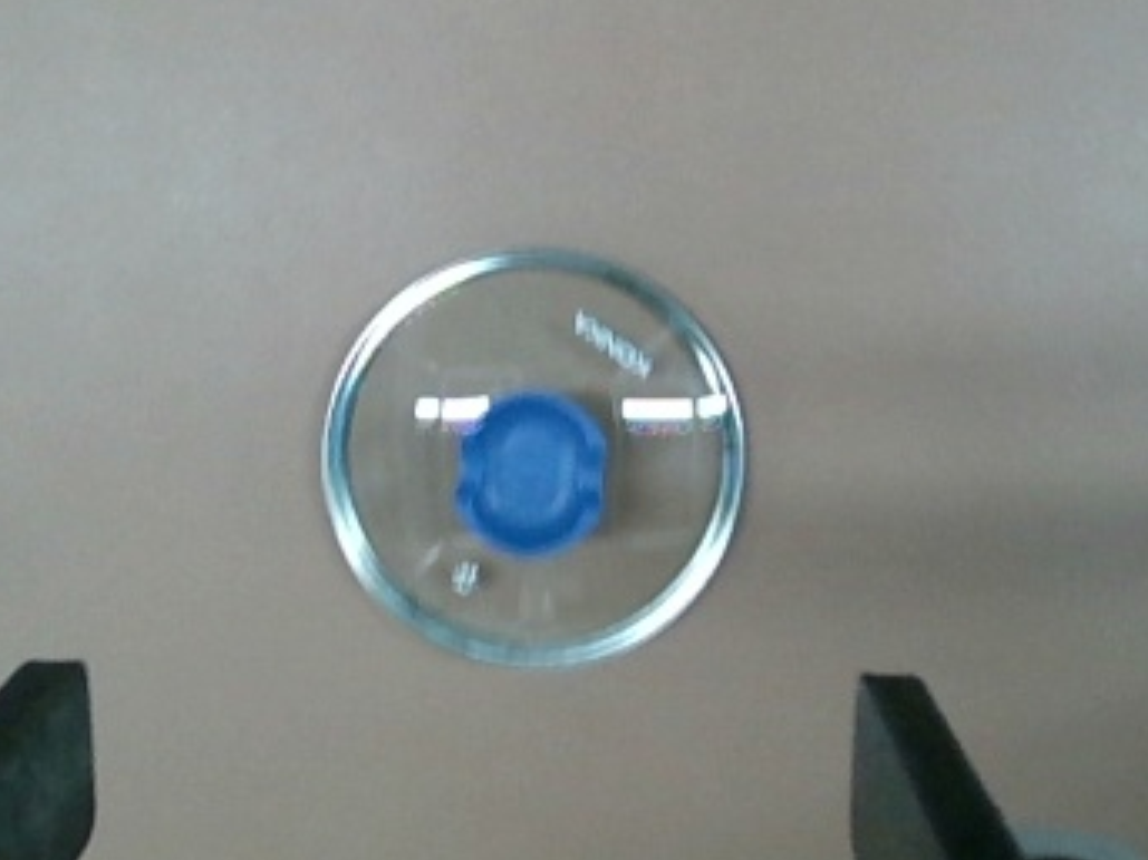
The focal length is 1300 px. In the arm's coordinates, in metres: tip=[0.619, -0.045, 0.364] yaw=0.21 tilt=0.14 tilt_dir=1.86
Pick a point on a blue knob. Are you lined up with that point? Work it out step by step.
Blue knob: pixel (533, 453)
Spot straight below the gripper: (542, 469)
Offset right in the picture: about -0.003 m
Offset up in the picture: about 0.007 m
Picture right, in the arm's axes = (cos(yaw), sin(yaw)) = (cos(0.21), sin(0.21)) = (0.978, 0.208)
Picture up, in the arm's axes = (-sin(yaw), cos(yaw)) = (-0.208, 0.978)
Move = offset right * picture right + offset up * picture up = -0.003 * (0.978, 0.208) + 0.007 * (-0.208, 0.978) = (-0.004, 0.006) m
New position = tip + move = (0.619, -0.045) + (-0.004, 0.006) = (0.615, -0.039) m
Length of the move = sqrt((-0.004)^2 + 0.006^2) = 0.007 m
Lined up (within 0.02 m)? 0.007 < 0.02, so yes
